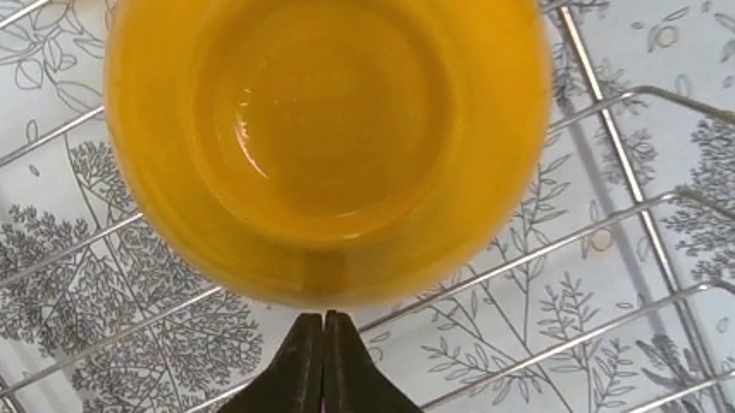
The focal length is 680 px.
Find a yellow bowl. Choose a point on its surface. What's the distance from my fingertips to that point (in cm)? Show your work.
Where the fingertips would meet: pixel (324, 328), depth ≈ 14.9 cm
Yellow bowl: pixel (327, 61), depth ≈ 12.4 cm
Ahead = object depth - fingertip depth = 12.4 - 14.9 = -2.5 cm
Right of the fingertips ≈ 0.1 cm
Down from the fingertips ≈ -5.2 cm
Total distance = sqrt(ahead^2 + right^2 + down^2) = sqrt((-2.5)^2 + 0.1^2 + (-5.2)^2) = 5.8 cm
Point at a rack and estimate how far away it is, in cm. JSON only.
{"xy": [558, 2], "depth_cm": 20.0}
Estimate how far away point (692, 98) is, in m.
0.207
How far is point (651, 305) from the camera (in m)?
0.223
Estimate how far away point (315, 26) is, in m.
0.122
